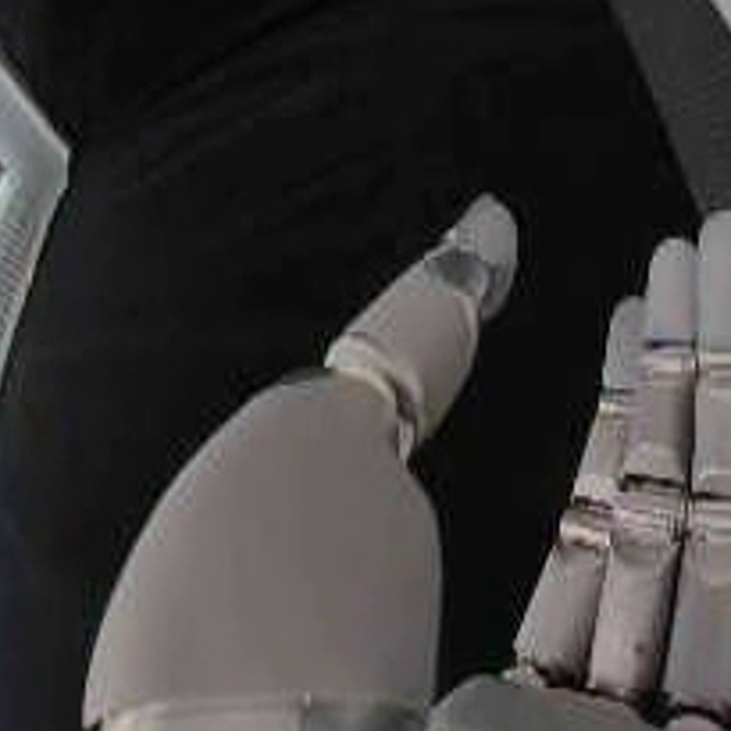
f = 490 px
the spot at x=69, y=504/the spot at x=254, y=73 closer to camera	spot at x=69, y=504
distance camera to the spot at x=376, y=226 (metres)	1.15
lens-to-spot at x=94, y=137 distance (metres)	1.80
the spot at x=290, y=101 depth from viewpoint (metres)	1.42
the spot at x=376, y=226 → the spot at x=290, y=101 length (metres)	0.53
